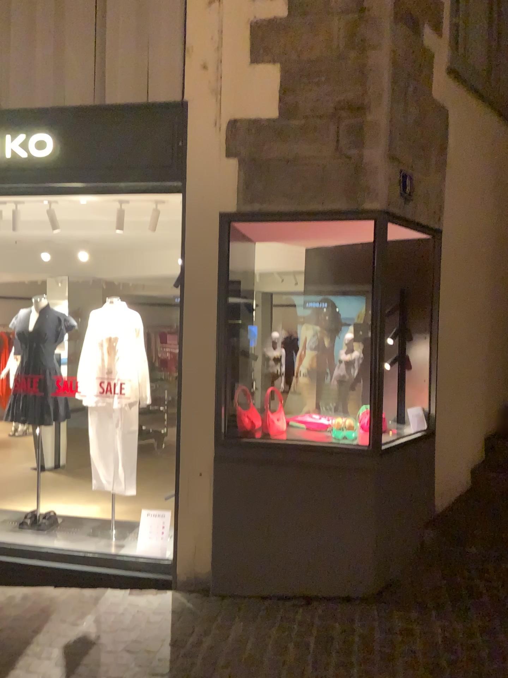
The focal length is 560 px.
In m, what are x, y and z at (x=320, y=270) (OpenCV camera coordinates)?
(0.57, -0.52, 4.81)

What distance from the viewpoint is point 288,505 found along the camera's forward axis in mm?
3443

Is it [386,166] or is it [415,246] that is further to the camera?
[415,246]

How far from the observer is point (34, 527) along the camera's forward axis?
428cm

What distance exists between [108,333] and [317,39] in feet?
7.76

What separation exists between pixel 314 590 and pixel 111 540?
1.49 metres

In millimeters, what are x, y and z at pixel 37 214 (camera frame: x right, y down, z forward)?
(-1560, -845, 4082)

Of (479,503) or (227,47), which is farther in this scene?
(479,503)

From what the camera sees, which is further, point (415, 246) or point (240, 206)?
point (415, 246)

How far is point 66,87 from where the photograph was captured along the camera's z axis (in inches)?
159

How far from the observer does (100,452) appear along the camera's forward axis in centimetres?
421

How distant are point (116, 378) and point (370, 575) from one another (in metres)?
2.16

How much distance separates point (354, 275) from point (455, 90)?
1.54m

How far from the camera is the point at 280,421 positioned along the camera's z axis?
12.2ft

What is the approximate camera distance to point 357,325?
429 centimetres

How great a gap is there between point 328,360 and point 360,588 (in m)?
1.91

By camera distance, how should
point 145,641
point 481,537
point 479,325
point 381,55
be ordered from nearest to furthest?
point 145,641 → point 381,55 → point 481,537 → point 479,325

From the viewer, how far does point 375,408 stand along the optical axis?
11.1 ft

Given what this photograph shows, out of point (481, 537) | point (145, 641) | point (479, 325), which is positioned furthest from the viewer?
point (479, 325)

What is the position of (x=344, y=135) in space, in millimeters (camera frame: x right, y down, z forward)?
(541, -1167, 3359)

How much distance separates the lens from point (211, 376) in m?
3.56

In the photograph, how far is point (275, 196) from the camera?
134 inches

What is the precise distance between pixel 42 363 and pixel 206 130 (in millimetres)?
2009
